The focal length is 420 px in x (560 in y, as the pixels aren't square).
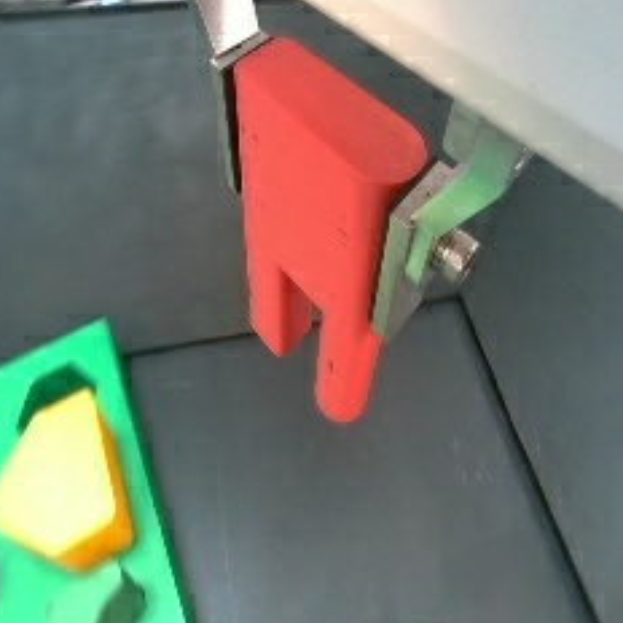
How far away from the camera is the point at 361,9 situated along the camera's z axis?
0.268 feet

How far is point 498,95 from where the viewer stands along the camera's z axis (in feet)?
0.233

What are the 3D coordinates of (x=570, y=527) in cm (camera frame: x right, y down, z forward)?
(19.5, 12.2, 31.9)

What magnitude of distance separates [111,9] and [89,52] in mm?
30

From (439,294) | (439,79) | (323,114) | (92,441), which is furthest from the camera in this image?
(439,294)

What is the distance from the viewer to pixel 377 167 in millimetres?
107

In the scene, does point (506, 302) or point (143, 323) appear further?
point (506, 302)

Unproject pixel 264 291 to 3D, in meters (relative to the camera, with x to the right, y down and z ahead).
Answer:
(-0.020, -0.006, 0.174)

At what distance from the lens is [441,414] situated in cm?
37.0

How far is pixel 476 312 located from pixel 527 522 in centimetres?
14.4

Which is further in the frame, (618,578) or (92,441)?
(618,578)

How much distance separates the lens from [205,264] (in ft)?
1.190

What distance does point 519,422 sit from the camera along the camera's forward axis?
0.359 meters

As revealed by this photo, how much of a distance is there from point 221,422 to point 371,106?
272mm

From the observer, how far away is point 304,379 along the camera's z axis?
373mm

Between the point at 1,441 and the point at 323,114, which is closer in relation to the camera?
the point at 323,114

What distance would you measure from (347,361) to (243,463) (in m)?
0.207

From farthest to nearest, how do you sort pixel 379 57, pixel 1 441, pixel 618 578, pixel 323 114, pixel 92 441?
pixel 379 57 > pixel 618 578 > pixel 1 441 > pixel 92 441 > pixel 323 114

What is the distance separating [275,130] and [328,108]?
1.7cm

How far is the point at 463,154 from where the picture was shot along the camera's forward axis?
0.098 m

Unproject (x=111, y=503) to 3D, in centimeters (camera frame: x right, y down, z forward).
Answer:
(-10.6, 7.6, 21.6)

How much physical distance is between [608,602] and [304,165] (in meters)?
0.328

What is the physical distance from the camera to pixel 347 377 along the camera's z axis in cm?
16.3
